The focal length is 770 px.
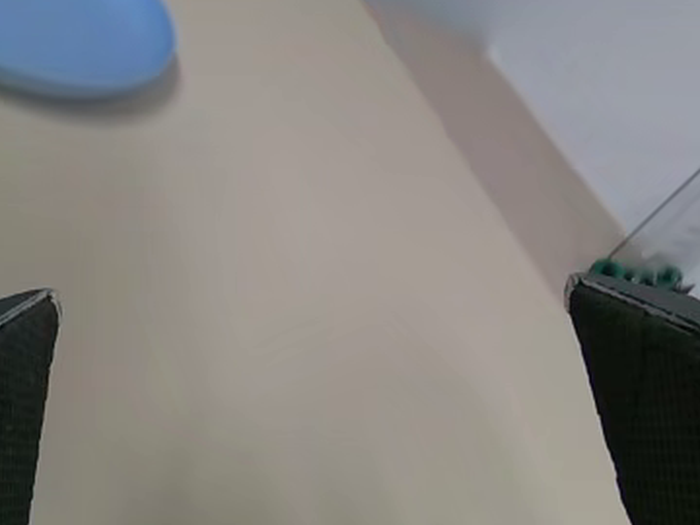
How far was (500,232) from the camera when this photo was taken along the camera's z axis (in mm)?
589

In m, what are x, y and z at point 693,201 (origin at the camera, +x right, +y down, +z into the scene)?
(0.276, -0.050, 0.665)

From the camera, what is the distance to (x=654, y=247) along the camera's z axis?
27.30 inches

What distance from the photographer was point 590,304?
0.102m

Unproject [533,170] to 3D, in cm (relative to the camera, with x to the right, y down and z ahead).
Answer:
(16.2, -8.3, 71.8)

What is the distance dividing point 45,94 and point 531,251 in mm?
378

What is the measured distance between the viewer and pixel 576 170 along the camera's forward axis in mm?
784

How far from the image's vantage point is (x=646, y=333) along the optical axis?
0.288ft

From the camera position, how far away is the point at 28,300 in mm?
88

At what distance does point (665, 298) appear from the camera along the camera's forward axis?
3.61 inches

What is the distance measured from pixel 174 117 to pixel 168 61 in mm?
34

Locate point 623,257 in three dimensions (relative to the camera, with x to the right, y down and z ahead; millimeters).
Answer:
(220, -4, 662)

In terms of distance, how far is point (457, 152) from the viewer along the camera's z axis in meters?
0.646

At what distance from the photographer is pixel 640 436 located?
0.295 feet
